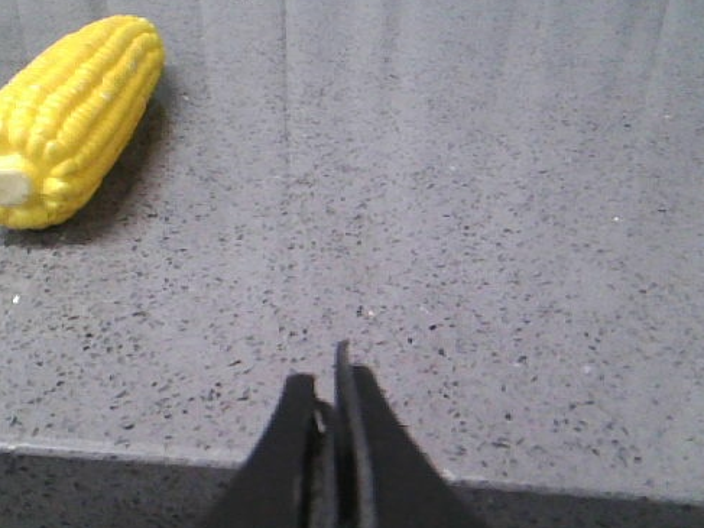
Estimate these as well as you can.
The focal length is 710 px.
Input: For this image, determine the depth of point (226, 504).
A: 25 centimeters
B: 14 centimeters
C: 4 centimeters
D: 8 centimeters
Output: D
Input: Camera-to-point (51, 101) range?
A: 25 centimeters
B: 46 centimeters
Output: A
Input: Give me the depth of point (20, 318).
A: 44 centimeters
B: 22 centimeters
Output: B
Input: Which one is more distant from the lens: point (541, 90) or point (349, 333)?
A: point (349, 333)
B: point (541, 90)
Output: B
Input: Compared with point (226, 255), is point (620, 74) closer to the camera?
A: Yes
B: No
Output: B
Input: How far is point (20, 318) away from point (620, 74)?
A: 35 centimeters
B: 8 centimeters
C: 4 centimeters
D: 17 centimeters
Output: A
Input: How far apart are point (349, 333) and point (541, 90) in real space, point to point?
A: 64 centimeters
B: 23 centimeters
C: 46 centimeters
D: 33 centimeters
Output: B
